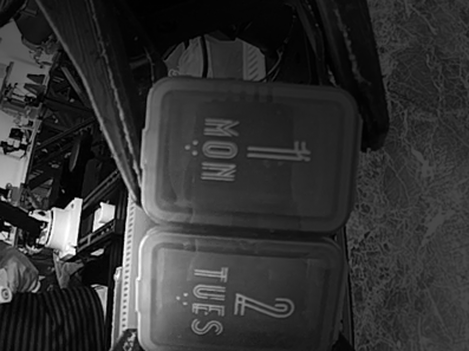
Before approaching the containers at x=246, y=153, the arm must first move 3 mm to the right and 53 mm up.
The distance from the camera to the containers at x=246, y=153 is 75 mm.
